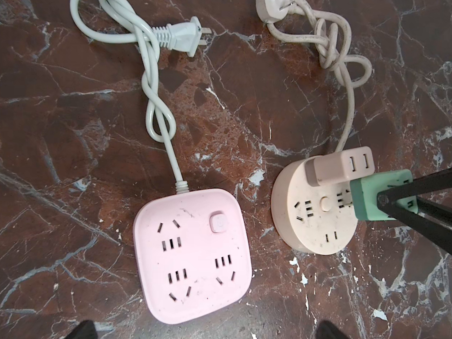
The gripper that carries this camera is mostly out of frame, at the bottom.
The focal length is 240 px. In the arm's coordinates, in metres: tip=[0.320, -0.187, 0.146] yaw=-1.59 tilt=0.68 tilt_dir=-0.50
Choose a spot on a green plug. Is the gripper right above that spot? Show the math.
Green plug: pixel (369, 199)
Going straight down, the gripper lands at: (157, 282)
Offset right in the image ~ 0.194 m
Offset up in the image ~ 0.067 m
Image right, in the arm's axes = (cos(yaw), sin(yaw)) = (cos(-1.59), sin(-1.59)) = (-0.019, -1.000)
Image up, in the arm's axes = (-sin(yaw), cos(yaw)) = (1.000, -0.019)
Move = offset right * image right + offset up * image up = 0.194 * (-0.019, -1.000) + 0.067 * (1.000, -0.019) = (0.063, -0.195) m
New position = tip + move = (0.320, -0.187) + (0.063, -0.195) = (0.383, -0.382) m
Distance to move = sqrt(0.063**2 + (-0.195)**2) = 0.205 m
Lined up (within 0.02 m)? 0.205 >= 0.02, so no
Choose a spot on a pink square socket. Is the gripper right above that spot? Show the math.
Pink square socket: pixel (193, 255)
Going straight down, the gripper lands at: (157, 282)
Offset right in the image ~ 0.029 m
Offset up in the image ~ 0.019 m
Image right, in the arm's axes = (cos(yaw), sin(yaw)) = (cos(-1.59), sin(-1.59)) = (-0.019, -1.000)
Image up, in the arm's axes = (-sin(yaw), cos(yaw)) = (1.000, -0.019)
Move = offset right * image right + offset up * image up = 0.029 * (-0.019, -1.000) + 0.019 * (1.000, -0.019) = (0.018, -0.029) m
New position = tip + move = (0.320, -0.187) + (0.018, -0.029) = (0.338, -0.216) m
Distance to move = sqrt(0.018**2 + (-0.029)**2) = 0.034 m
Lined up (within 0.02 m)? 0.034 >= 0.02, so no
